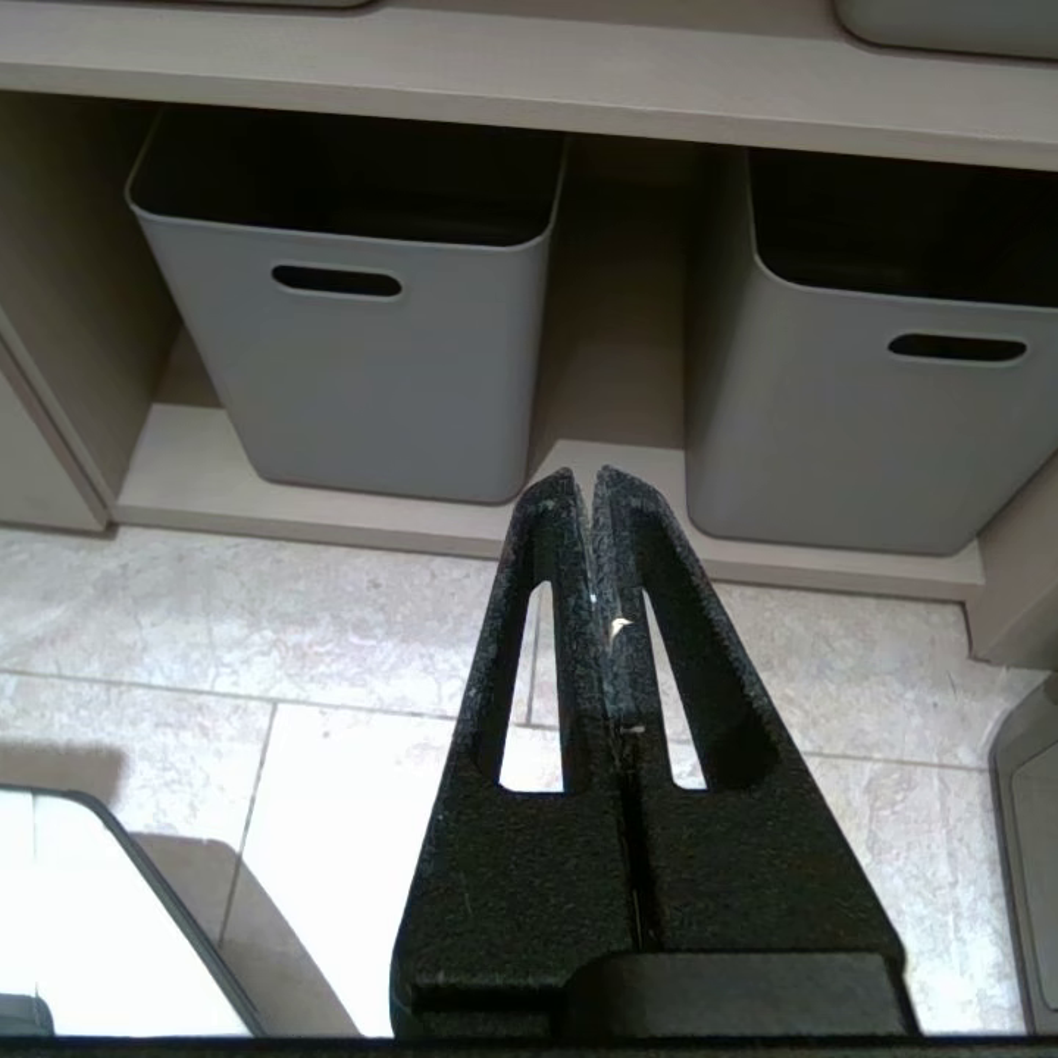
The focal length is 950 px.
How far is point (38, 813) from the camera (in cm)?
45.3
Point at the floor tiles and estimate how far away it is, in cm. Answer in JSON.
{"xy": [6, 631], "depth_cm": 78.4}
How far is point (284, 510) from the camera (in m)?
0.812
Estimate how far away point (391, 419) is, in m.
0.705
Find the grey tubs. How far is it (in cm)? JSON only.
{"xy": [341, 309], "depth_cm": 59.9}
